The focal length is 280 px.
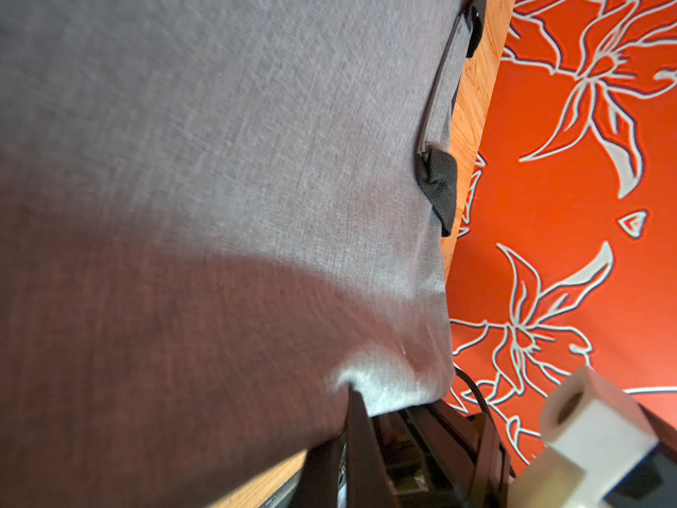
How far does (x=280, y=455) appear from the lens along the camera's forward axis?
8.8 centimetres

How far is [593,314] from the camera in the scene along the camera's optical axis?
50.5 cm

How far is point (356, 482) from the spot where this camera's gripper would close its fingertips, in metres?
0.04

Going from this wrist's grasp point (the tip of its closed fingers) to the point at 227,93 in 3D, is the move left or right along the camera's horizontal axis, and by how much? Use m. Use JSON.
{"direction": "left", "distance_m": 0.031}

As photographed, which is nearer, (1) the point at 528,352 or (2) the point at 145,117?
(2) the point at 145,117

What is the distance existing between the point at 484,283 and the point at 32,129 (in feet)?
2.18

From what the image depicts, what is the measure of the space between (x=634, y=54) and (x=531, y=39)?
16.4 cm

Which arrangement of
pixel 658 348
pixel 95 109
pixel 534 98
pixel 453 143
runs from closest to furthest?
pixel 95 109, pixel 453 143, pixel 658 348, pixel 534 98

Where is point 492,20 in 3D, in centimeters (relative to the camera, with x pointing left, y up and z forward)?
(-23.2, 33.0, 42.4)

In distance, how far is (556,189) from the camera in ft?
1.75

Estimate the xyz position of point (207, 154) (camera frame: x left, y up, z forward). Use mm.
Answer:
(38, 27, 81)

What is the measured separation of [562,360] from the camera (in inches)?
20.93

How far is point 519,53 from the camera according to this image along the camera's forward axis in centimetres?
56.5

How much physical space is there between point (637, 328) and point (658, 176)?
0.23 metres

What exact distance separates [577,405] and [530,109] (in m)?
0.61

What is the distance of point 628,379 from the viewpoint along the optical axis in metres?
0.48

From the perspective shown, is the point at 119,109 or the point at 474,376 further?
the point at 474,376

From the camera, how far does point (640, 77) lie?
1.539ft

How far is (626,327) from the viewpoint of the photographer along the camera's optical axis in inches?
19.00

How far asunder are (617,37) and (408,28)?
591 millimetres

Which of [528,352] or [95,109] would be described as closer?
[95,109]

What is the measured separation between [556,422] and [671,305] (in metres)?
0.53

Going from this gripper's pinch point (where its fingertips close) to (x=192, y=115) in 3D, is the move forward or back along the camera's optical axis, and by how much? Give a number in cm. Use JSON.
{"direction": "back", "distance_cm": 2.1}

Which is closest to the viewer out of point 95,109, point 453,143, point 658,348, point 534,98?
point 95,109

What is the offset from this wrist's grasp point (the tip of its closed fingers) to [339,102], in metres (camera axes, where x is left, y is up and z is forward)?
(-0.001, 0.110, 0.025)

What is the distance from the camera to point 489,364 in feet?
1.97

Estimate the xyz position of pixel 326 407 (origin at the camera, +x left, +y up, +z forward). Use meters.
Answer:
(0.004, -0.047, 0.094)
